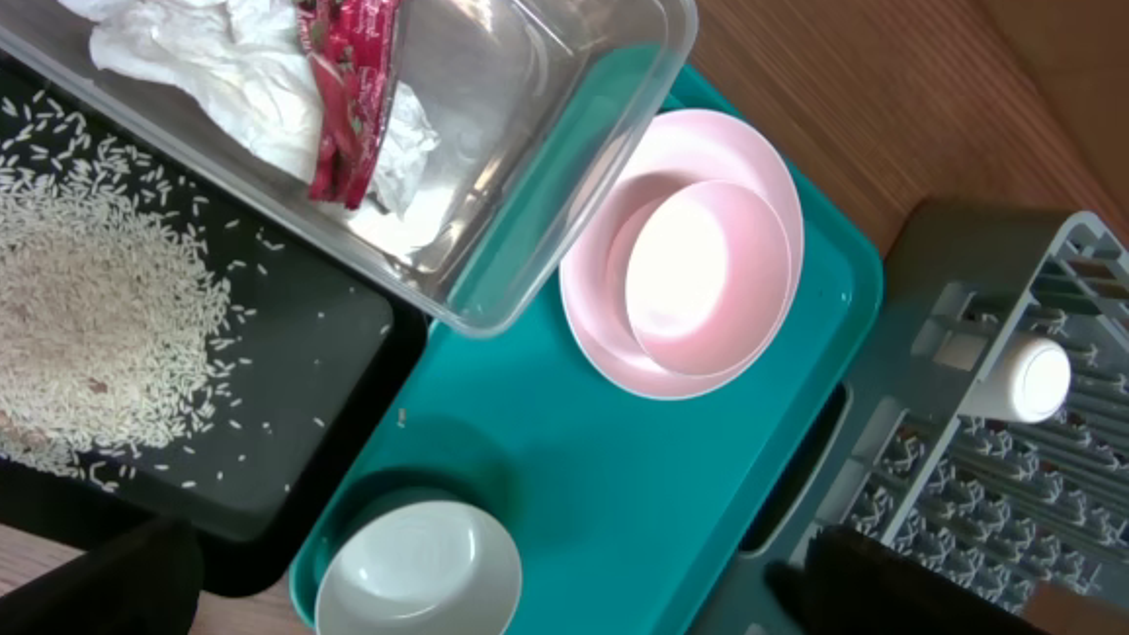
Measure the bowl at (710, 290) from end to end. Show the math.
Physical size ≈ 13.0 cm
Endpoints: (708, 182), (708, 374)
Apparent size = 374 - 182 = 192 px
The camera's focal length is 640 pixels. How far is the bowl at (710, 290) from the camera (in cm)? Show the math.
Distance from the camera = focal length * physical size / apparent size = 640 * 13.0 / 192 = 43.3 cm
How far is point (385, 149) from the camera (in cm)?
31.3
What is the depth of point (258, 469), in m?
0.362
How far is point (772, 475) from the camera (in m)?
0.487
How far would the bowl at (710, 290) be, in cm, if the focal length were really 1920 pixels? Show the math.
Distance from the camera = focal length * physical size / apparent size = 1920 * 13.0 / 192 = 130.0 cm
